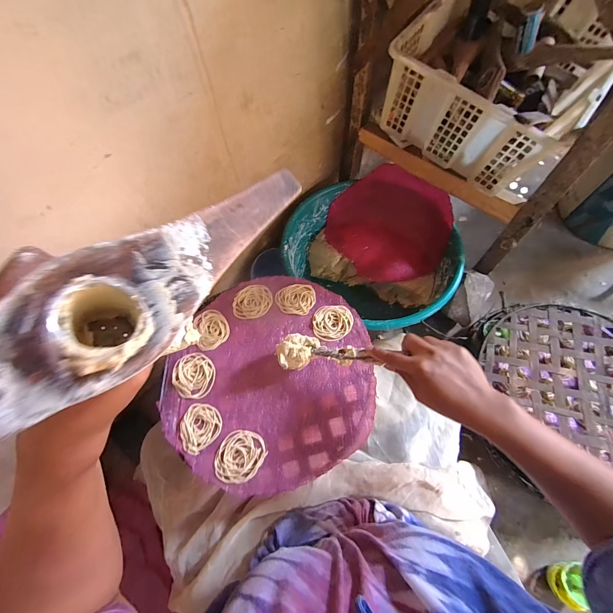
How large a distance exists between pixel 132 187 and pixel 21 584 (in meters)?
0.450

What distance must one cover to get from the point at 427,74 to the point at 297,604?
2.485 ft

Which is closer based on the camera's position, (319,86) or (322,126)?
(319,86)

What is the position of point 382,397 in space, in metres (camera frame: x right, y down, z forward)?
(0.154, 0.186, 0.589)

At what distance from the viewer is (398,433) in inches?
21.23

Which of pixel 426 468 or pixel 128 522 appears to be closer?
pixel 426 468

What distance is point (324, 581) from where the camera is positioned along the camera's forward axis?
25.6 centimetres

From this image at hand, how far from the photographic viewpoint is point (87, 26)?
1.022ft

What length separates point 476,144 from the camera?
1.908ft

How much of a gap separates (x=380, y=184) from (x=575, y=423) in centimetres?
70.8

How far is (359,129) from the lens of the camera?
757 mm

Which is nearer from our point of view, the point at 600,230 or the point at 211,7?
the point at 211,7

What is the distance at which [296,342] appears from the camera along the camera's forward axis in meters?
0.459

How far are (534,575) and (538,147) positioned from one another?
81.2 centimetres

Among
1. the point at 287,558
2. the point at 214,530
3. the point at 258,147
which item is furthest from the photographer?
the point at 258,147

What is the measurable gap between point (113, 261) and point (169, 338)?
0.160 feet

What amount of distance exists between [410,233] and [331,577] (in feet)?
2.356

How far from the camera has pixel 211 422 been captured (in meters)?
0.467

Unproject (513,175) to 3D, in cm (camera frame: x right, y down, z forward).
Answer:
(41.4, -26.2, 57.7)

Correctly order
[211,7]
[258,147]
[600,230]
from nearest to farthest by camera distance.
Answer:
[211,7]
[258,147]
[600,230]

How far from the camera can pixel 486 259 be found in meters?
0.762

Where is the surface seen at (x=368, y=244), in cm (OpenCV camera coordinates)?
(17.3, -17.3, 80.2)

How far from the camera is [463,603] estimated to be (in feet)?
0.757
